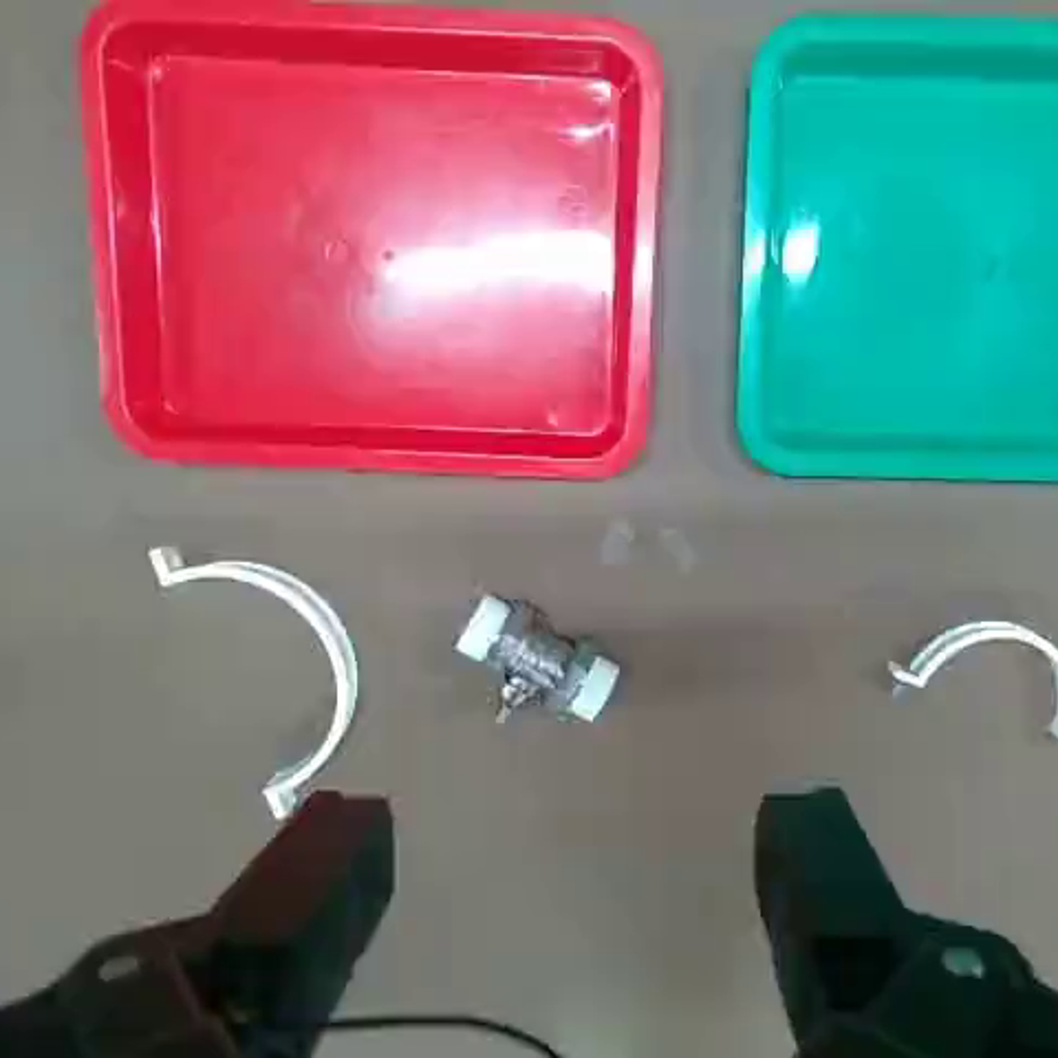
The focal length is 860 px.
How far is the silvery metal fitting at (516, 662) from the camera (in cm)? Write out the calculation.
Physical size ≈ 10.2 cm
Edges: (463, 628), (598, 716)
Size in pixels = √((598 − 463)² + (716 − 628)²) = 161 px
Depth = focal length × physical size / size in pixels = 860 × 10.2 / 161 = 54.5 cm
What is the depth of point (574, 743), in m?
0.59
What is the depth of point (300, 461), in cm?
52.8
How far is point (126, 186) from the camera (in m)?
0.51
